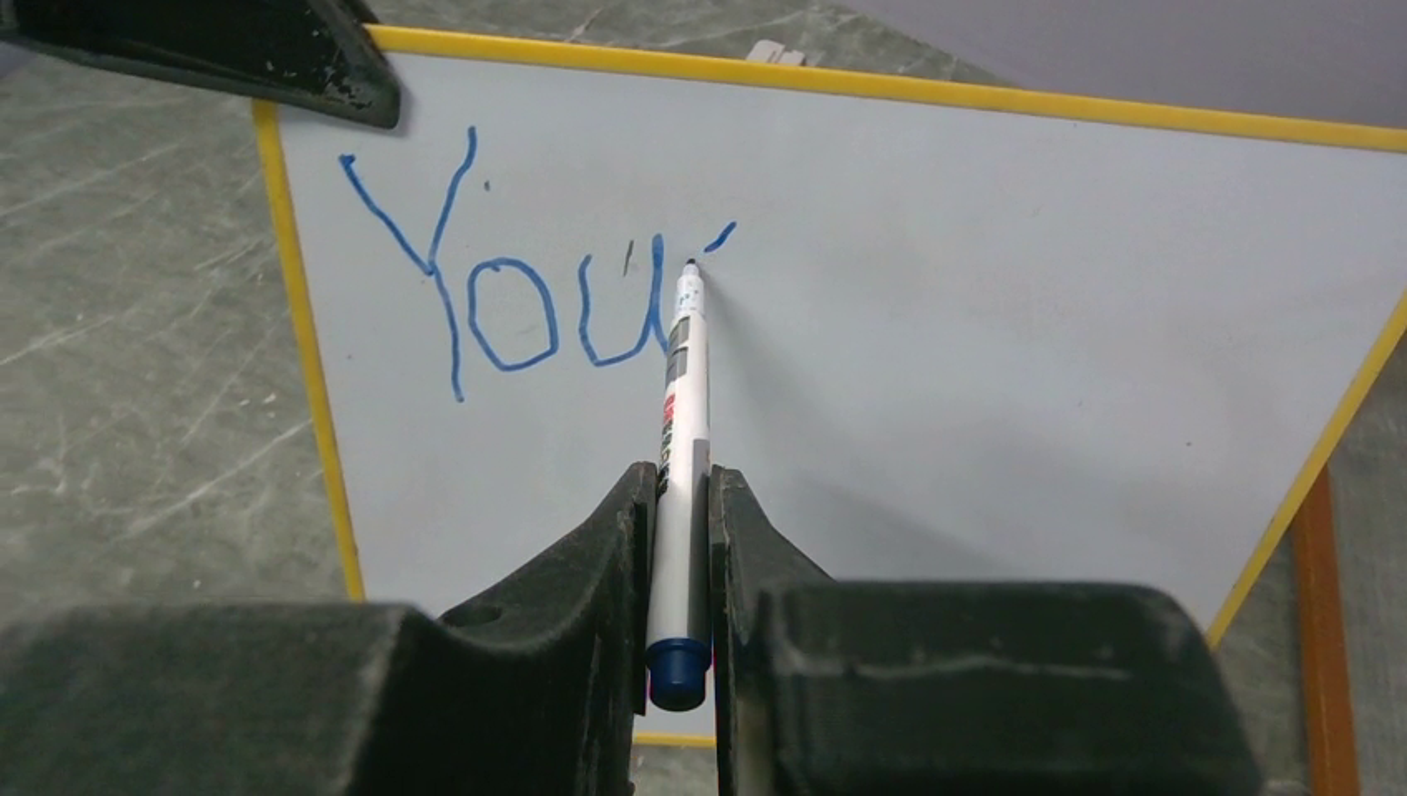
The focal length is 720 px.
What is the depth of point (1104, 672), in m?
0.033
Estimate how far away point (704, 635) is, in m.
0.108
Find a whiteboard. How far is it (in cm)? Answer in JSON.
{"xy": [1057, 307], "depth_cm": 21.8}
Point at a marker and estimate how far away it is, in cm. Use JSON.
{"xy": [676, 622], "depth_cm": 10.8}
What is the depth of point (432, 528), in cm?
26.5
